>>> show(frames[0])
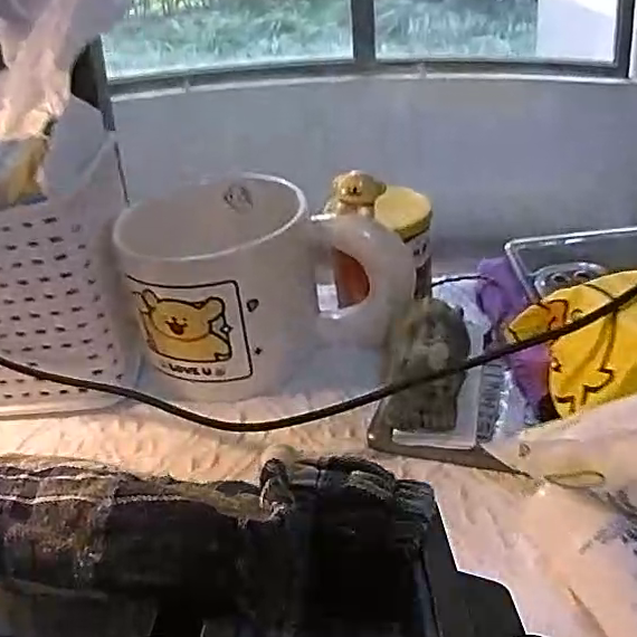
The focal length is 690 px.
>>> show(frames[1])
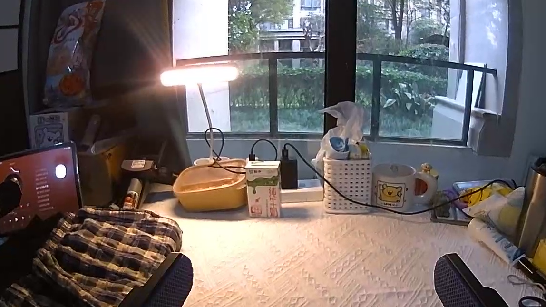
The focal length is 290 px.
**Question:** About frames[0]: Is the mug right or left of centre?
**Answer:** left

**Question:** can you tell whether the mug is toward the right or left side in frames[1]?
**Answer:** right

